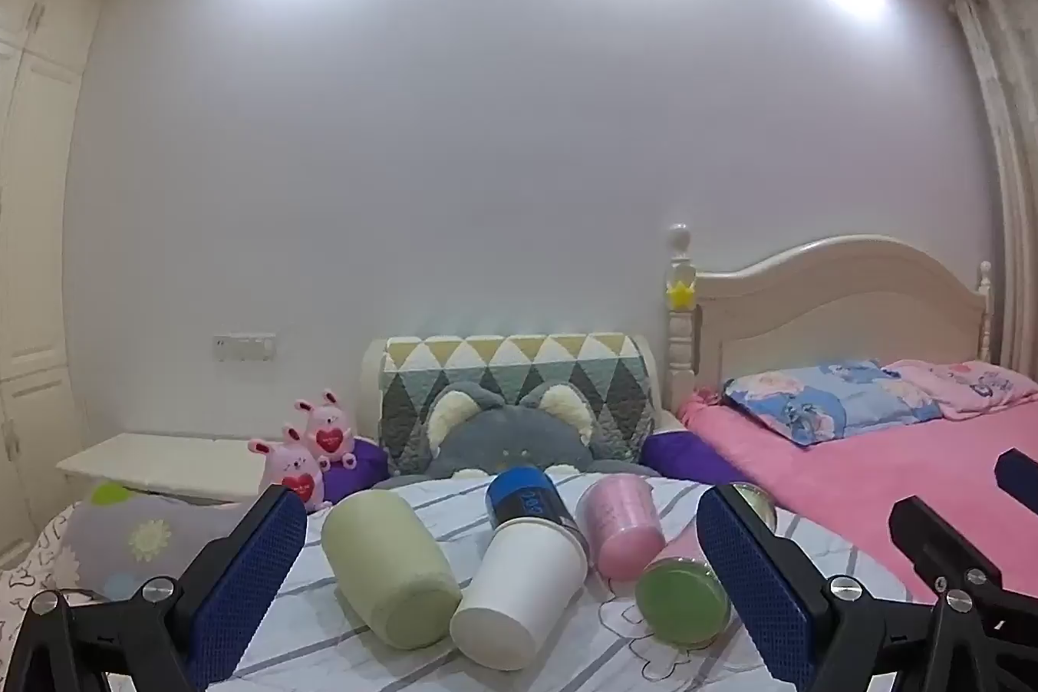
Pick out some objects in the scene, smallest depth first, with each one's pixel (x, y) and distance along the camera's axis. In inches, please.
- pink cup: [686, 545]; 10.1 in
- pale green cup: [387, 565]; 10.2 in
- white paper cup: [530, 570]; 10.3 in
- pink cup: [617, 515]; 13.0 in
- pink plush toy: [290, 462]; 27.1 in
- pink plush toy: [328, 430]; 36.3 in
- blue floral pillow: [808, 406]; 38.2 in
- gray plush toy: [472, 430]; 39.2 in

